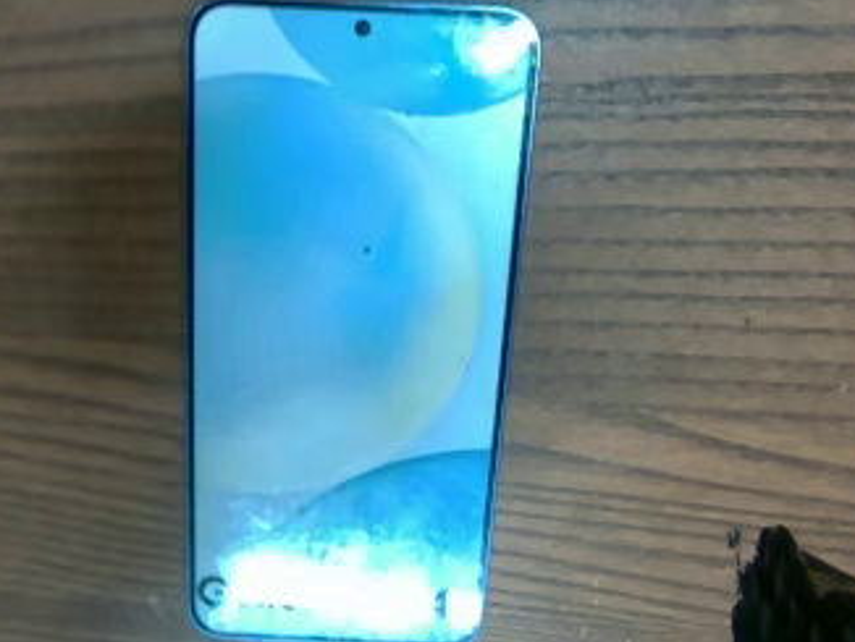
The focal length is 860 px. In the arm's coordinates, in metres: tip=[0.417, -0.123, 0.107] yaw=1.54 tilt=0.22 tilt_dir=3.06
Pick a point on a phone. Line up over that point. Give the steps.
Phone: pixel (360, 100)
Spot straight below the gripper: (340, 325)
Error right in the image ~ 0.004 m
Error up in the image ~ 0.050 m
Image right, in the arm's axes = (cos(yaw), sin(yaw)) = (cos(1.54), sin(1.54)) = (0.031, 1.000)
Image up, in the arm's axes = (-sin(yaw), cos(yaw)) = (-1.000, 0.031)
Move = error right * image right + error up * image up = 0.004 * (0.031, 1.000) + 0.050 * (-1.000, 0.031) = (-0.050, 0.006) m
Target = tip + move = (0.417, -0.123) + (-0.050, 0.006) = (0.367, -0.117) m
Distance to move = sqrt((-0.050)**2 + 0.006**2) = 0.050 m
Lined up already (within 0.02 m)? 0.050 >= 0.02, so no
